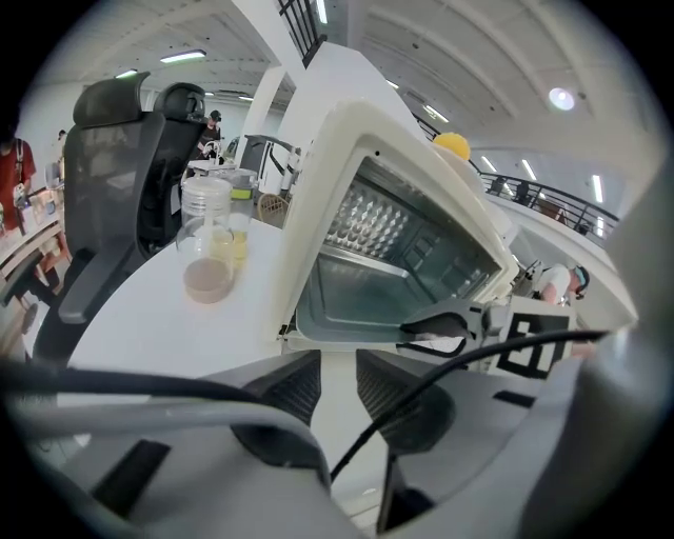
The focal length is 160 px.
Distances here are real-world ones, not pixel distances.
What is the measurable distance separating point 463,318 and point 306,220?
19.8 centimetres

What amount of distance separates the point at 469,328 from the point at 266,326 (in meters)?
0.232

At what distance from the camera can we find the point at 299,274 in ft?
0.421

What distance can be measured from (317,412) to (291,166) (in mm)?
3334

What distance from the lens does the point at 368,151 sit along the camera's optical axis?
0.082 metres

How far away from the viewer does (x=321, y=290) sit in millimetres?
219

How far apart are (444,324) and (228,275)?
32.0 centimetres

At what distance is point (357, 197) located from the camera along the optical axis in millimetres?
344

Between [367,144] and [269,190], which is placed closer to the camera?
[367,144]

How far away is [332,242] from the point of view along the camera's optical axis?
389mm

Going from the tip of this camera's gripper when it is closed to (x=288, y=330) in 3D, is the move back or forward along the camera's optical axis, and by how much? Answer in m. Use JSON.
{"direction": "forward", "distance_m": 0.091}

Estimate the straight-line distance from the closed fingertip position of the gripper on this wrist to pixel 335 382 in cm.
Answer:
12.9

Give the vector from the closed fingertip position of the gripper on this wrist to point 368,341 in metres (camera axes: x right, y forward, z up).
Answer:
(0.026, 0.061, -0.029)

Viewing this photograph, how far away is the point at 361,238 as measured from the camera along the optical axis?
414 mm

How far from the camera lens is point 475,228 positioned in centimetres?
13.2

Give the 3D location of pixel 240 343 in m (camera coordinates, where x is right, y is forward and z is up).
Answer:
(-0.131, 0.182, -0.099)

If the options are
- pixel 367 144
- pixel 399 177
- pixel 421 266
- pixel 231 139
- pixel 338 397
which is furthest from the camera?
pixel 231 139

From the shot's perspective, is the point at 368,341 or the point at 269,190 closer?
the point at 368,341

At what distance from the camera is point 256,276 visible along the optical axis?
0.943 feet

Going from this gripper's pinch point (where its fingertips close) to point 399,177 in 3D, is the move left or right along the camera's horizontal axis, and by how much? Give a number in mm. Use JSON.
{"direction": "right", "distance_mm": 36}

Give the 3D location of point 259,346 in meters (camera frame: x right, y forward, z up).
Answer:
(-0.107, 0.192, -0.105)

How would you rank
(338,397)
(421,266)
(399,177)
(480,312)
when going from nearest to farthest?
(399,177) → (480,312) → (338,397) → (421,266)

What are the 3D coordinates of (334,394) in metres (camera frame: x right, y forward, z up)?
(-0.005, 0.177, -0.163)

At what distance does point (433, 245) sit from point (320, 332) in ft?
1.173

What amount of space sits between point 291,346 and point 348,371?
0.091m

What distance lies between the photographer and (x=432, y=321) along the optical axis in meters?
0.191

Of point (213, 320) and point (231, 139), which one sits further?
point (231, 139)
